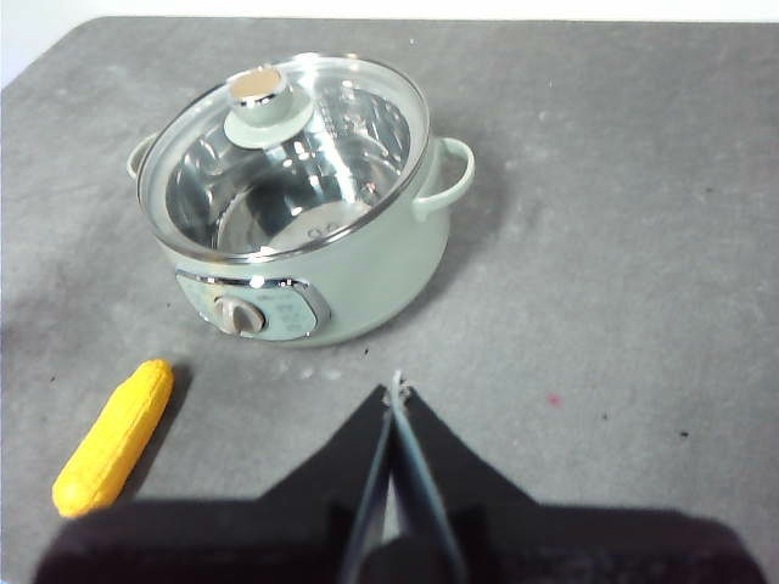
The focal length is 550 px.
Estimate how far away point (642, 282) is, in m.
0.462
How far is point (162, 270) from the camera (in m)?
0.572
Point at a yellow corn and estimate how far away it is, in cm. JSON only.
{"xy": [90, 481], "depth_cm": 40.8}
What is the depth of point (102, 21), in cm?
95.4
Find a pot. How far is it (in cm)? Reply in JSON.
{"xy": [293, 195], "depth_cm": 55.0}
